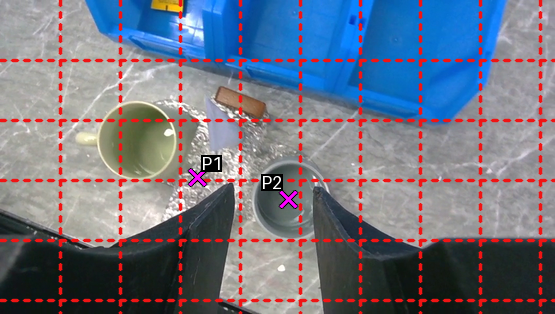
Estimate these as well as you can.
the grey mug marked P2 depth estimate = 0.40m
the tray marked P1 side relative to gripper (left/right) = left
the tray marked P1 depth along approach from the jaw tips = 0.12m
